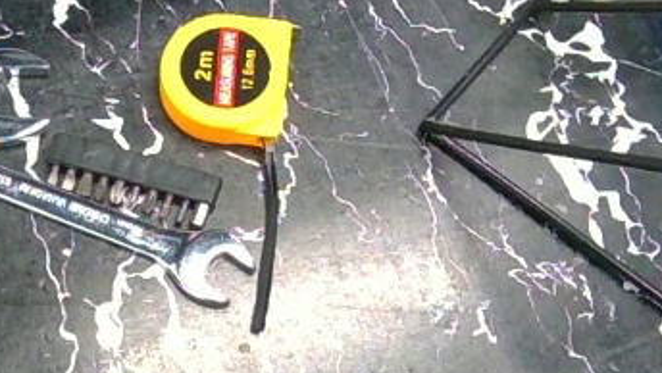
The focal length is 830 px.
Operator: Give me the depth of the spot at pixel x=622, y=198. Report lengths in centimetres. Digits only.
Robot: 41.1
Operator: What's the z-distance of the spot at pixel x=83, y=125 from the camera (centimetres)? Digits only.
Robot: 37.1
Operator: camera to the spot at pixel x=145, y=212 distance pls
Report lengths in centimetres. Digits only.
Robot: 35.9
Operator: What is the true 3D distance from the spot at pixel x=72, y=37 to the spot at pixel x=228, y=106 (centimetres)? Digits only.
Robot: 8.7
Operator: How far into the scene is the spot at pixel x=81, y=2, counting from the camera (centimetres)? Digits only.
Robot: 39.4
